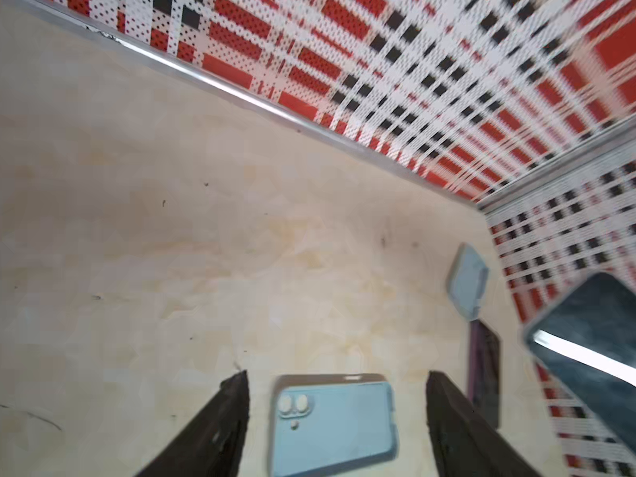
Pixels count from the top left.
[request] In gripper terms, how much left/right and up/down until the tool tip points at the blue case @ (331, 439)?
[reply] You'd go 0.6 centimeters left and 20.8 centimeters down.
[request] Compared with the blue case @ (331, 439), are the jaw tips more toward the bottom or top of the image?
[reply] The jaw tips are nearer the top of the image than the blue case @ (331, 439).
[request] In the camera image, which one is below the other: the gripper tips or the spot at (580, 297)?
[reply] The gripper tips appear below the spot at (580, 297) in the camera image.
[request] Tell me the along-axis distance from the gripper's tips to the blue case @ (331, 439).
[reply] Something like 9.6 centimeters.
